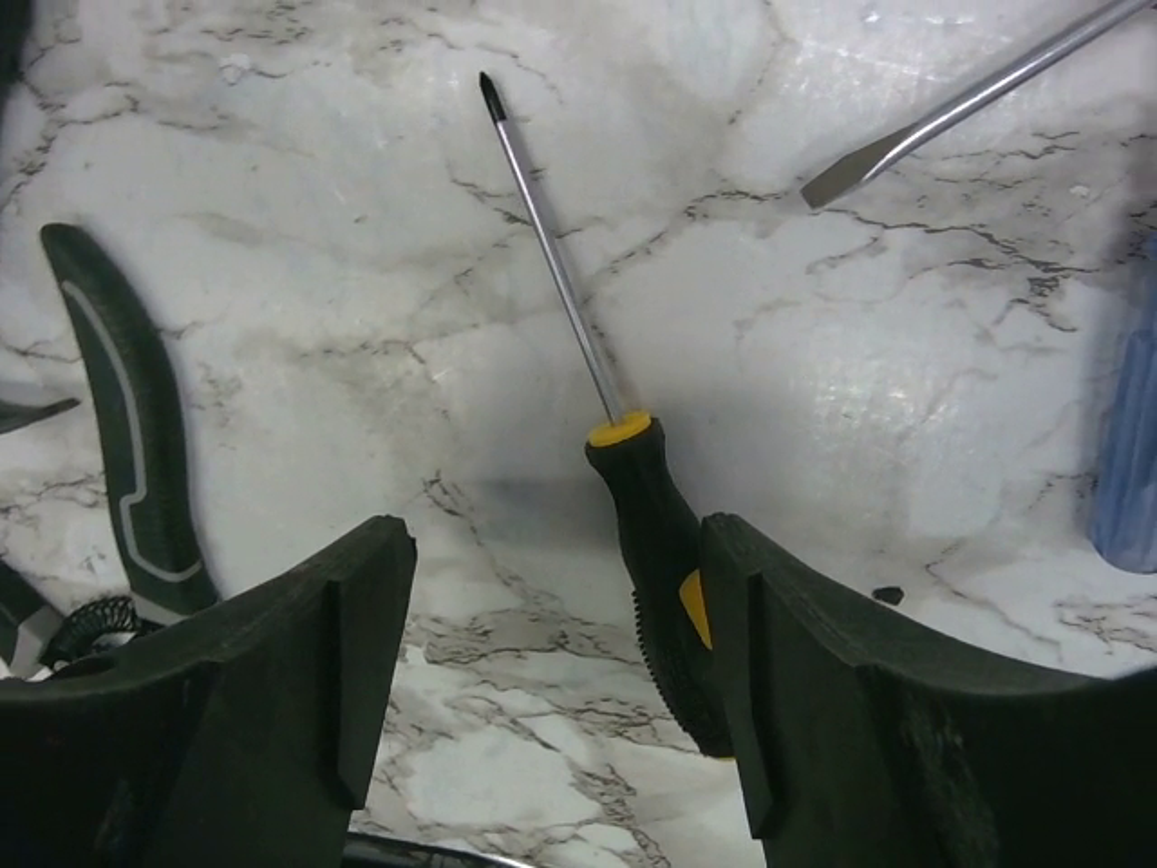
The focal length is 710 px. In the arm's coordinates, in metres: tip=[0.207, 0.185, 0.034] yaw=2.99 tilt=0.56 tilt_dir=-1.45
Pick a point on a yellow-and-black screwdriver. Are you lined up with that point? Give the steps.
Yellow-and-black screwdriver: at (624, 447)
Going straight down, the gripper lands at: (573, 489)
Gap right in the picture ~ 0.014 m
Gap up in the picture ~ 0.015 m
Picture right, in the arm's axes = (cos(yaw), sin(yaw)) = (cos(2.99), sin(2.99)) = (-0.989, 0.151)
Picture up, in the arm's axes = (-sin(yaw), cos(yaw)) = (-0.151, -0.989)
Move = gap right * picture right + gap up * picture up = 0.014 * (-0.989, 0.151) + 0.015 * (-0.151, -0.989) = (-0.016, -0.013) m
Target = tip + move = (0.207, 0.185) + (-0.016, -0.013) = (0.191, 0.172) m
Distance to move = sqrt((-0.016)**2 + (-0.013)**2) = 0.021 m
Lined up (within 0.02 m)? 0.021 >= 0.02, so no
